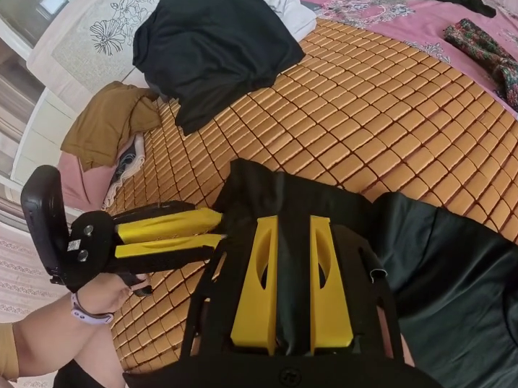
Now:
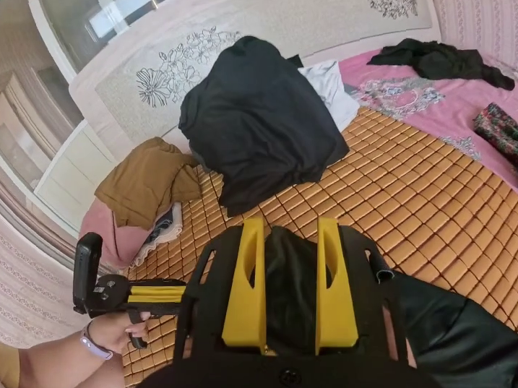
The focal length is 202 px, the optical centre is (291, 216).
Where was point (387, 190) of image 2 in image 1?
[343, 85]
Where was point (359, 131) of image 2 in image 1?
[318, 40]
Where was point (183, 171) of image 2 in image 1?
[140, 103]
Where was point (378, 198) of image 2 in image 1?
[335, 93]
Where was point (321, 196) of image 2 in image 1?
[279, 101]
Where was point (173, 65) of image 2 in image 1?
[126, 11]
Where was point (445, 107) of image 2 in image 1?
[414, 19]
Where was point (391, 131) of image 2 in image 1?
[352, 38]
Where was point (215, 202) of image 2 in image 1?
[174, 126]
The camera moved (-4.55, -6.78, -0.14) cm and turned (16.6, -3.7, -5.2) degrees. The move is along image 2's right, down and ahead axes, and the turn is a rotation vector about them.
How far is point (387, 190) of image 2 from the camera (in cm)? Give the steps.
Match in image 1: (343, 85)
Lens distortion: too large to triangulate
Depth ≈ 32.3 cm
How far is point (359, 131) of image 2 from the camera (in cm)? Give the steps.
Match in image 1: (318, 40)
Lens distortion: too large to triangulate
Depth ≈ 43.8 cm
